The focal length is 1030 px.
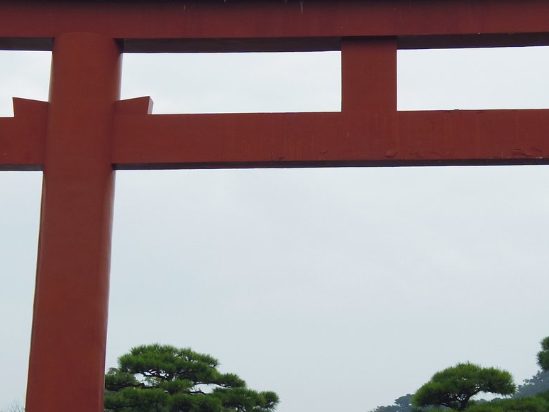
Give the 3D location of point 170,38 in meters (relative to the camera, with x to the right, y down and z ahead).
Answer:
(-1.13, -1.84, 11.48)

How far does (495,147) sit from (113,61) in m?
4.29

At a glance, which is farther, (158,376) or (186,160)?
(158,376)

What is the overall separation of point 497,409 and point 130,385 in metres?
10.4

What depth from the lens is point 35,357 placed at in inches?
416

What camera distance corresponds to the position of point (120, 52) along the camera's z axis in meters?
11.8

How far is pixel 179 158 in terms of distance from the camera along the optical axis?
11.1 meters

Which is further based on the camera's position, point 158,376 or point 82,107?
point 158,376

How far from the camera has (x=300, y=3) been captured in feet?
37.4

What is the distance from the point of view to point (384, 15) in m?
11.2

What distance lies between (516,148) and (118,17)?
180 inches

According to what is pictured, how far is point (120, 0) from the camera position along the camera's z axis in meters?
11.6

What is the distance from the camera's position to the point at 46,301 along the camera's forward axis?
10.7m

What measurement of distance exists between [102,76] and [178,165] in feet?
4.28

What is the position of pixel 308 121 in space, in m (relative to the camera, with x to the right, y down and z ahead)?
(0.37, -0.89, 11.00)

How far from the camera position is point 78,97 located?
11.3 meters

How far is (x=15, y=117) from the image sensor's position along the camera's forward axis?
1139 centimetres

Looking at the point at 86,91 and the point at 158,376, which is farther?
the point at 158,376

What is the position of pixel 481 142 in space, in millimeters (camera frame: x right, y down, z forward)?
(2175, -666, 10693)

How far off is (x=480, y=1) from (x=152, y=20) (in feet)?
11.8

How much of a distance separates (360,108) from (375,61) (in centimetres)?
57
